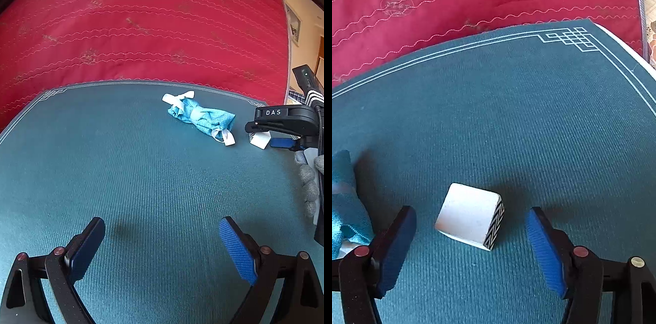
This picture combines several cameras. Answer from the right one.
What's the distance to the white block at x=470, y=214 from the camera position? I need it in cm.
11.2 cm

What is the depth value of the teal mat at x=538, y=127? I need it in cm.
17.4 cm

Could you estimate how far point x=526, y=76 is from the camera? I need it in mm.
211 mm

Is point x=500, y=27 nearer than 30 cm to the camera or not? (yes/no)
No

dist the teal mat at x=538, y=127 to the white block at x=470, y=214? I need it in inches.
3.9 in

